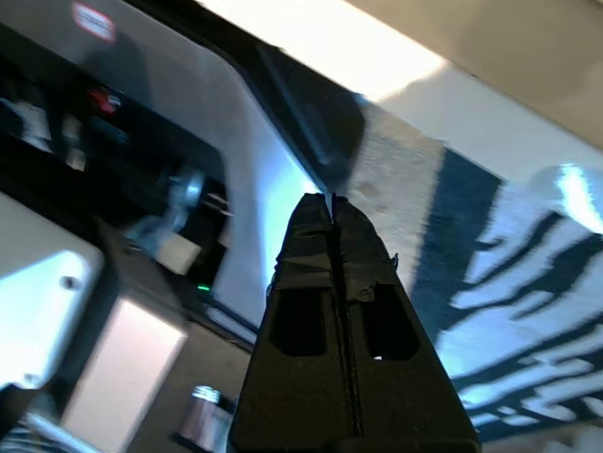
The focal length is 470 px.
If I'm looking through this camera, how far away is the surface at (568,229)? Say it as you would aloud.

Sixty-two centimetres.

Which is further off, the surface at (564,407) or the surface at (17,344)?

The surface at (564,407).

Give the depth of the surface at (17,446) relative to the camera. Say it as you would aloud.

Thirty-nine centimetres.

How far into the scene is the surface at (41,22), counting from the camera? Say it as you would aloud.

Thirty-seven centimetres.

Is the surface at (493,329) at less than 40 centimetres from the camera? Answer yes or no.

No.

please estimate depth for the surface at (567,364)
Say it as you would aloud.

Eighty-two centimetres.

